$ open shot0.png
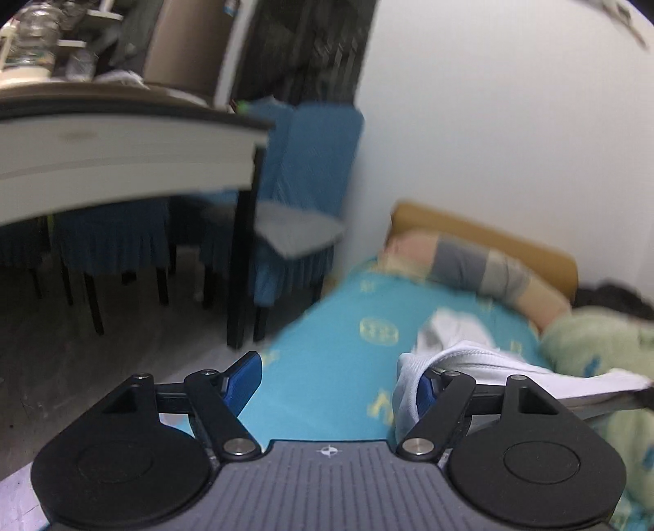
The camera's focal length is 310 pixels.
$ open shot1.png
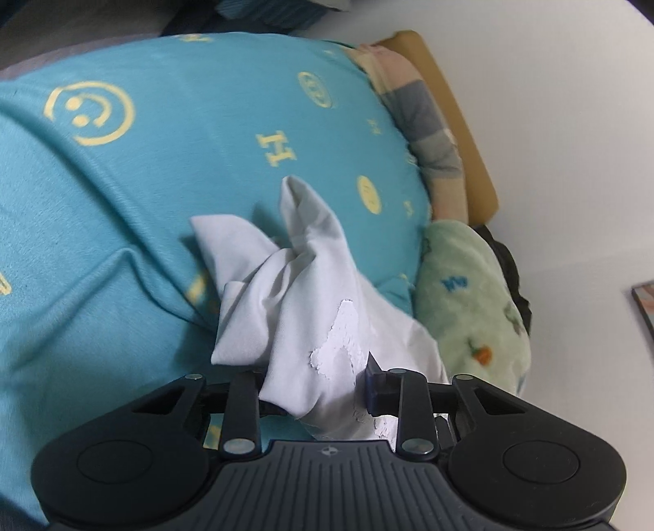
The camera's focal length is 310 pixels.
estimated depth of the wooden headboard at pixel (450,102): 899 millimetres
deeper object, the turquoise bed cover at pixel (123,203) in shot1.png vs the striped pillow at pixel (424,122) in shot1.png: the striped pillow
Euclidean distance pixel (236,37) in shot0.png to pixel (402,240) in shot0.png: 1718 millimetres
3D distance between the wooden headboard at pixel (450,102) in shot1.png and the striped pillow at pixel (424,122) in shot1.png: 342 millimetres
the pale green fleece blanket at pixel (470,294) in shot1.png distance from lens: 527 millimetres
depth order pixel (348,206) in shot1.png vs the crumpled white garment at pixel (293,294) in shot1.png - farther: pixel (348,206) in shot1.png
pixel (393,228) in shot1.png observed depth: 545 millimetres
